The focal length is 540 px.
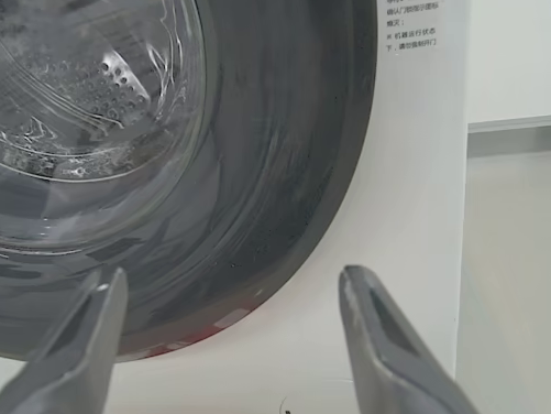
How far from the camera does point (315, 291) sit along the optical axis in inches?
17.73

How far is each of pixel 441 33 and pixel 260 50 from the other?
113mm

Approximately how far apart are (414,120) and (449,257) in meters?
0.12

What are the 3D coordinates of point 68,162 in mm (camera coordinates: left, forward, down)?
(170, 442, -36)

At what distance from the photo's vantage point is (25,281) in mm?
431

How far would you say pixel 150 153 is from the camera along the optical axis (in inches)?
16.53

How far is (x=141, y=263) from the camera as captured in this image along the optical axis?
417mm

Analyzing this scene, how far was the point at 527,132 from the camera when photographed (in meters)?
1.20

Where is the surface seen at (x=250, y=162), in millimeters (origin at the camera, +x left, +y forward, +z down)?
(18, 377, -30)

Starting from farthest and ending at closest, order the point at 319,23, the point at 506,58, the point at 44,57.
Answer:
the point at 506,58, the point at 44,57, the point at 319,23

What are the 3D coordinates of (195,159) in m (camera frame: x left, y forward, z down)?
(0.059, 0.394, -0.034)

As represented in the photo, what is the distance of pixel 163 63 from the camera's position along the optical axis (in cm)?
39.5

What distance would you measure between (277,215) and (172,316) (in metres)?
0.12

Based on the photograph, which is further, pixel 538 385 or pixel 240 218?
pixel 538 385

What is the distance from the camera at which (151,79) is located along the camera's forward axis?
1.340 ft

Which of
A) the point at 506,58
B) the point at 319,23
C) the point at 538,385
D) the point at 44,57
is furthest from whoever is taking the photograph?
the point at 506,58

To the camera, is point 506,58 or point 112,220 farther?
point 506,58

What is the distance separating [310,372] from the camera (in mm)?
500

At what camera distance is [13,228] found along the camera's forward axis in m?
0.44

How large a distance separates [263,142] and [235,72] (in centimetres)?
4.8

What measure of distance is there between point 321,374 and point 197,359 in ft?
0.39

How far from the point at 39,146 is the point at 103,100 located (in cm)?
7.1

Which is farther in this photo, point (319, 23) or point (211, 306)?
point (211, 306)
